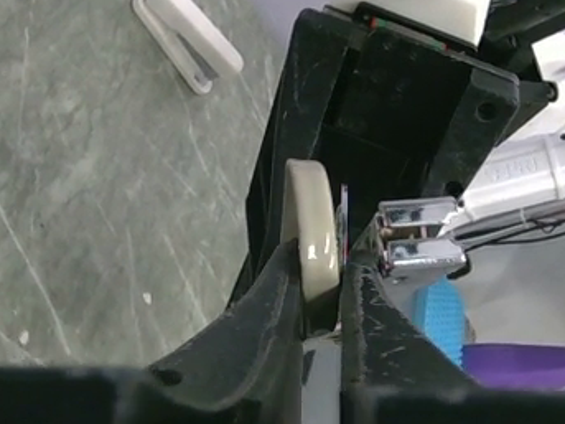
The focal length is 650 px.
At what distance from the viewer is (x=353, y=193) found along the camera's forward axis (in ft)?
0.794

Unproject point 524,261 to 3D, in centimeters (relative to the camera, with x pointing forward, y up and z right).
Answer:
(106.7, -8.5, 41.3)

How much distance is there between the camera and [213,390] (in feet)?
0.239

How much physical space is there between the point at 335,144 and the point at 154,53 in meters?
0.384

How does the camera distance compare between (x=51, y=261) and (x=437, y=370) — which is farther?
(x=51, y=261)

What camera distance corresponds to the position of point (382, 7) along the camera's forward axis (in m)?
0.227

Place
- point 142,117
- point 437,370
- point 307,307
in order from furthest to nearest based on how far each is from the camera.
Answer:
point 142,117
point 307,307
point 437,370

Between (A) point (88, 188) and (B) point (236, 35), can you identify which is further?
(B) point (236, 35)

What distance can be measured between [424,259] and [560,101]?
0.903 feet

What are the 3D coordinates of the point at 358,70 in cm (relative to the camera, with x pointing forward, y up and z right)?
(22.9, 5.1, 2.7)

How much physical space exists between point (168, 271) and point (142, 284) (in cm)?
3.2

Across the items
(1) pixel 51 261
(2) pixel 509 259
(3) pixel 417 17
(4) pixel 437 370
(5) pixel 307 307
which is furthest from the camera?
(2) pixel 509 259

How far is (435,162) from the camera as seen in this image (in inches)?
9.30

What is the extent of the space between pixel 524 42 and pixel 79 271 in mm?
314

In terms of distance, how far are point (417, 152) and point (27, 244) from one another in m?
0.276

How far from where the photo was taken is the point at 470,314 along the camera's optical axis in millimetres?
1148

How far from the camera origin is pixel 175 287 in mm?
518

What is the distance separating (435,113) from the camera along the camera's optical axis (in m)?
0.231

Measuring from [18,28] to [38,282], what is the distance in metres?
0.178

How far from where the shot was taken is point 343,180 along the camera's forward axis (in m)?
0.242

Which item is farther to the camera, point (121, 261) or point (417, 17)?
point (121, 261)

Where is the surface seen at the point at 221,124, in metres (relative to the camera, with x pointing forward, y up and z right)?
(0.644, 0.086, -0.059)

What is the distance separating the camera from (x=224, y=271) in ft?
1.895
